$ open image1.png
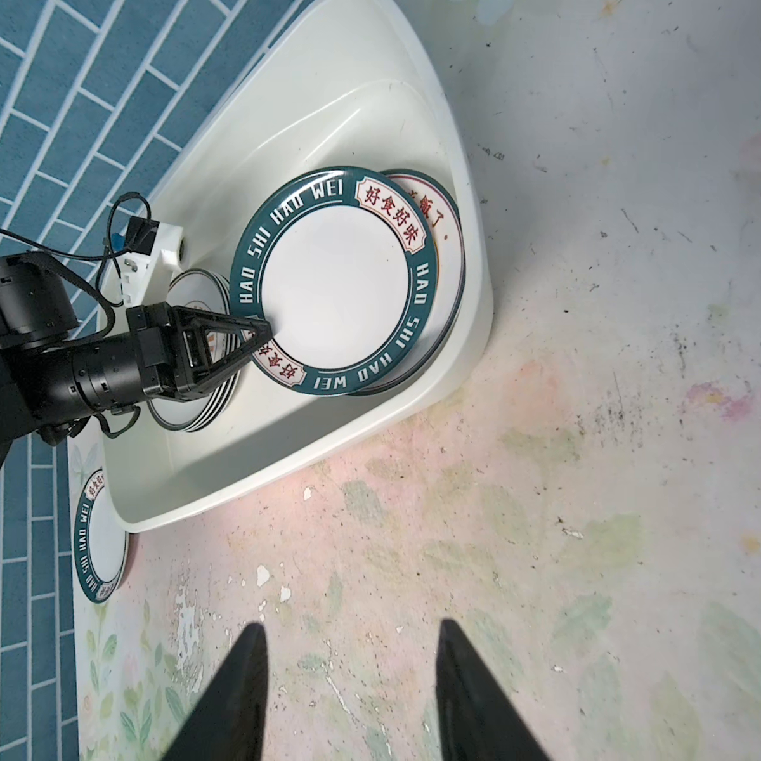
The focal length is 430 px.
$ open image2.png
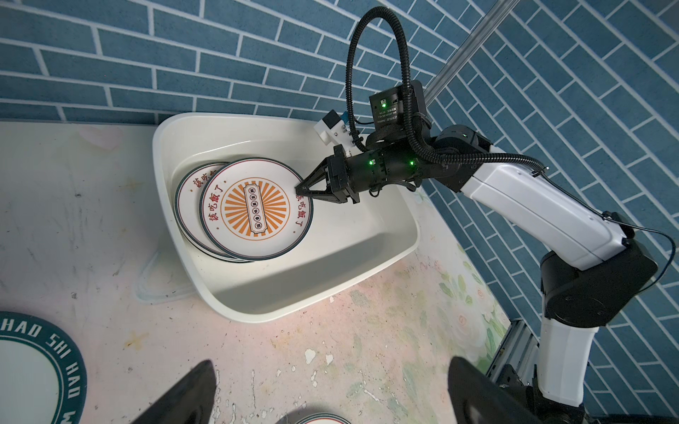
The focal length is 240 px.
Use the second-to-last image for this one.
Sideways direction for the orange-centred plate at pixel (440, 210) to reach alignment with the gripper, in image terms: left.
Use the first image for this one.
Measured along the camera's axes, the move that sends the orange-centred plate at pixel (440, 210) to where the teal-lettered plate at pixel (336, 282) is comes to 7.9 centimetres to the left, 4.3 centimetres down and 3.4 centimetres forward.
